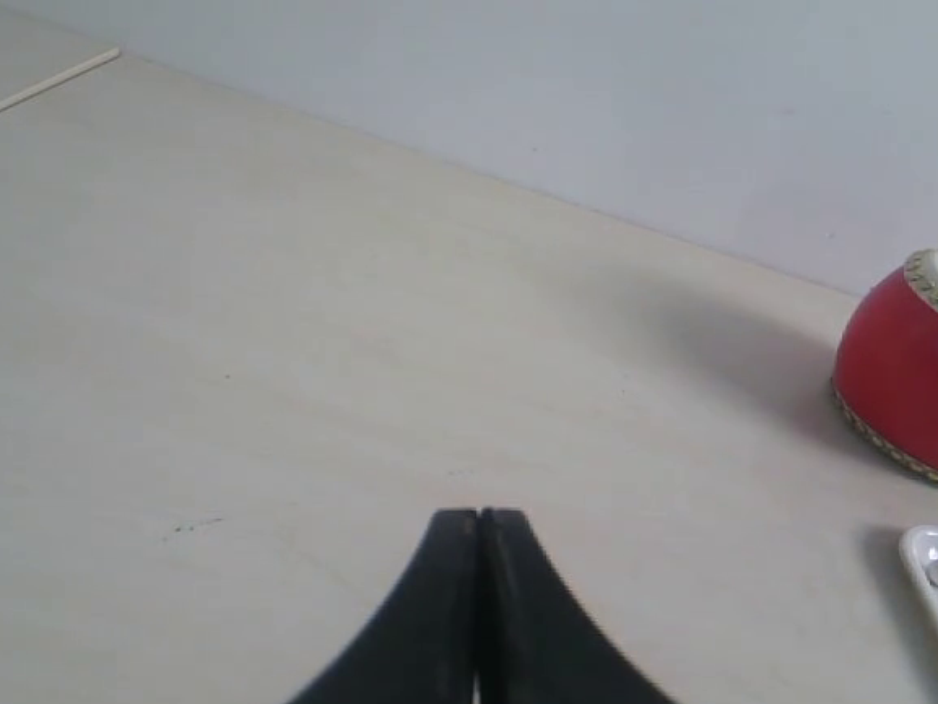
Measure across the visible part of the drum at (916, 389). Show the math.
Physical size ~ 13.4 cm
Endpoints: (916, 252), (916, 472)
Size in pixels = 472 - 252 = 220 px
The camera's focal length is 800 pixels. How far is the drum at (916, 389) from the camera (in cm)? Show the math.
Depth = focal length * physical size / size in pixels = 800 * 13.4 / 220 = 48.7 cm
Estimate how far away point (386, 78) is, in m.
0.63
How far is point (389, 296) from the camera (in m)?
0.48
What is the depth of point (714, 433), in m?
0.47
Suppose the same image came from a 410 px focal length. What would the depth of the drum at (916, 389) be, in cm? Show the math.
Depth = focal length * physical size / size in pixels = 410 * 13.4 / 220 = 25.0 cm
